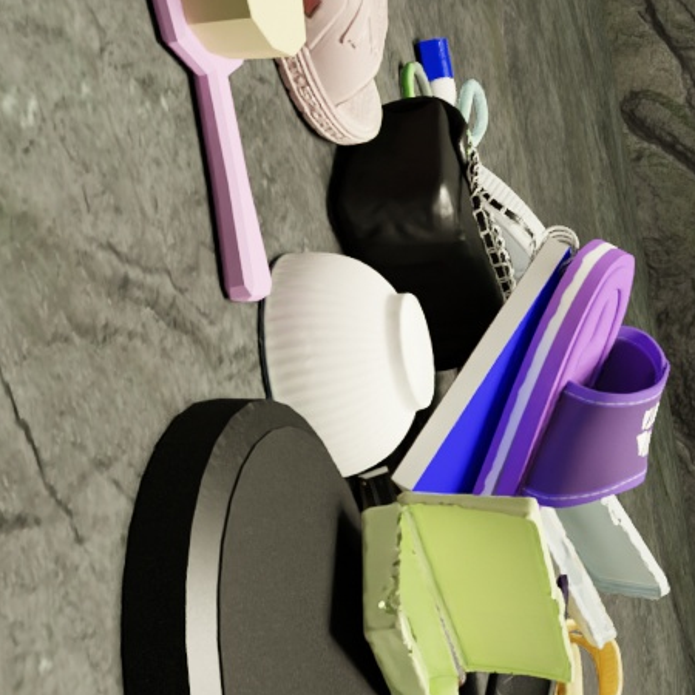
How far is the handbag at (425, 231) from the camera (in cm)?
87.9
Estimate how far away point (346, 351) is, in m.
0.689
